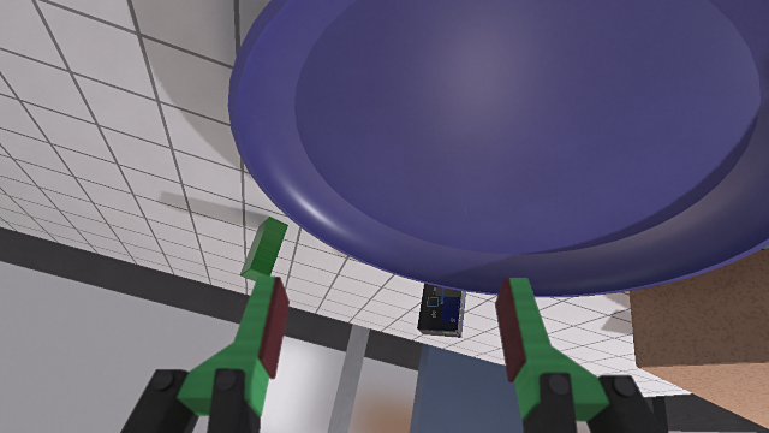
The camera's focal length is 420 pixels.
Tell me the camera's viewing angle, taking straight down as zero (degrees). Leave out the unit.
61
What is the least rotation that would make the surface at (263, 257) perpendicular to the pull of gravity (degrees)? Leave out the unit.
90
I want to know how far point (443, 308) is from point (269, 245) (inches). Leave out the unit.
6
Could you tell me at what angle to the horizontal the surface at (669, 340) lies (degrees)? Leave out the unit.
90
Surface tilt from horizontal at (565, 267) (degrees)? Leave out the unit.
38
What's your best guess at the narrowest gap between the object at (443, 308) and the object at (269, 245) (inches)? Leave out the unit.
5
